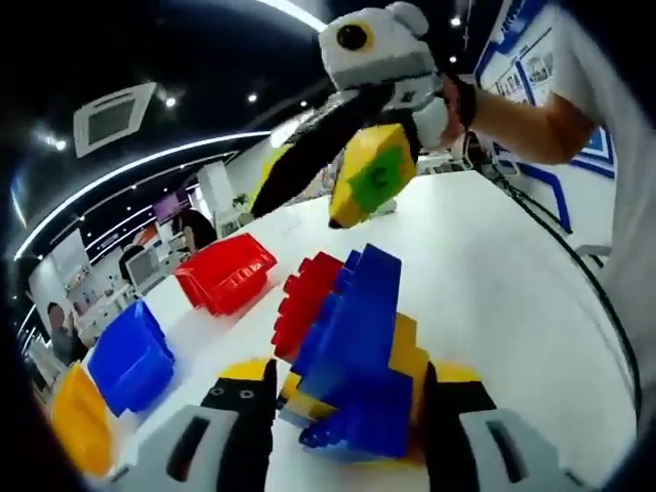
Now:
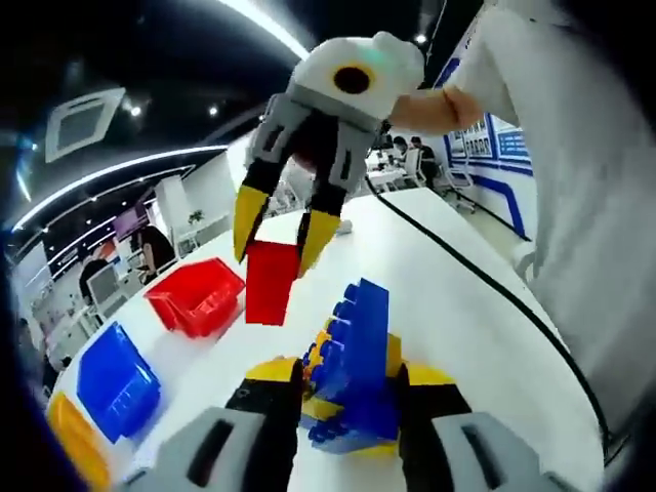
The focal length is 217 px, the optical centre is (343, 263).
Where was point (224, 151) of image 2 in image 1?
[268, 136]
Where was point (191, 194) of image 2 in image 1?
[234, 178]
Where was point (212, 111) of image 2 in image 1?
[252, 98]
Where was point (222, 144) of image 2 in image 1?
[265, 130]
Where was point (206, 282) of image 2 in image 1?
[234, 258]
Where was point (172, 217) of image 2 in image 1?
[215, 201]
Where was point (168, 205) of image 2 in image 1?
[211, 190]
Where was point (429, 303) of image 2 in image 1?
[476, 290]
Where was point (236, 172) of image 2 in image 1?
hidden
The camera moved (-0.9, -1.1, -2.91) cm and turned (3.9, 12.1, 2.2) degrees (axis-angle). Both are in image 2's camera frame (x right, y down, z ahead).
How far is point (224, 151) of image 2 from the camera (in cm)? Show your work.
Match in image 1: (268, 136)
Lens distortion: too large to triangulate
Estimated depth ≈ 444.0 cm
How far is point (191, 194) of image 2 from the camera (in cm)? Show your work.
Match in image 1: (234, 178)
Lens distortion: too large to triangulate
Estimated depth ≈ 460.7 cm
